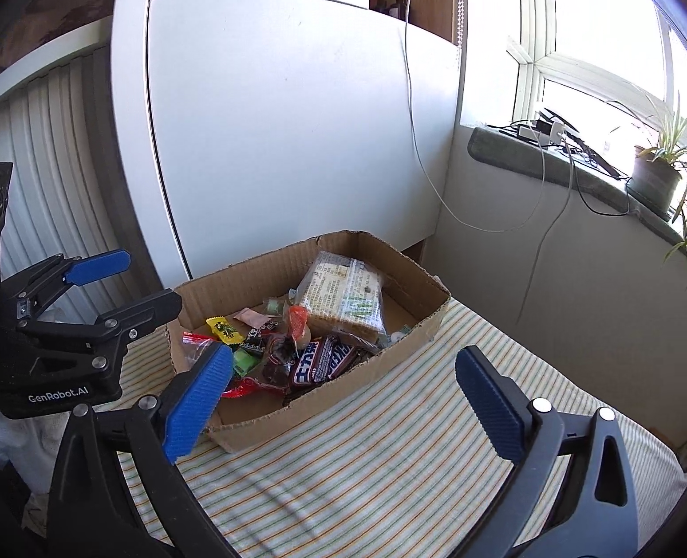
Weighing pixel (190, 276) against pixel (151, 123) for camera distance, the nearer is pixel (151, 123).
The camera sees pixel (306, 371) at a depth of 20 cm.
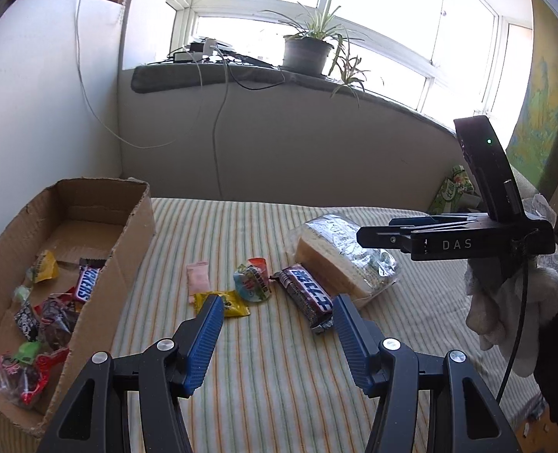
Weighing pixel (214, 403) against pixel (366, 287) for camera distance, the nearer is pixel (214, 403).
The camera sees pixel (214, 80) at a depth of 49 cm.
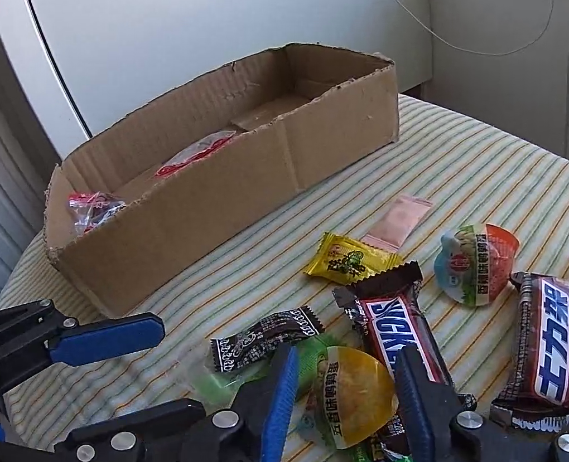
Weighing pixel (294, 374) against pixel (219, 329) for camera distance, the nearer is pixel (294, 374).
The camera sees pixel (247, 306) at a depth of 18 cm.
